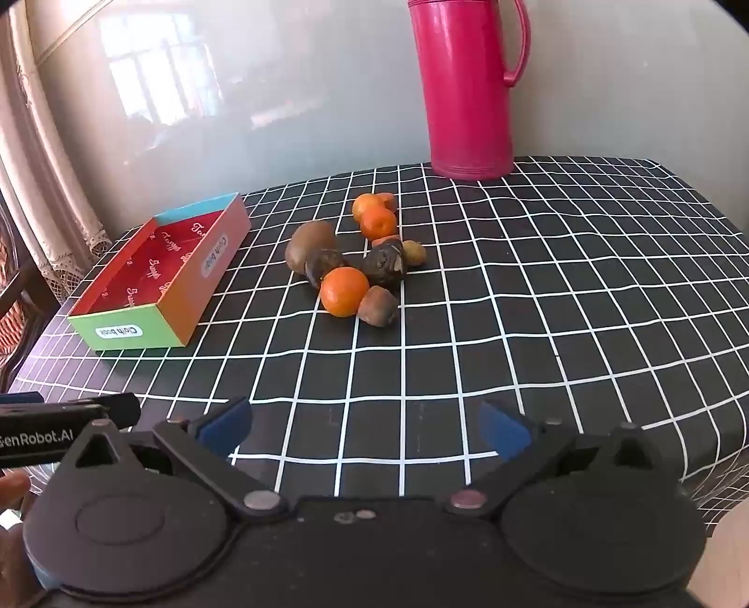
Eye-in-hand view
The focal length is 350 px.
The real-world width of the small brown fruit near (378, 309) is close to 29 mm.
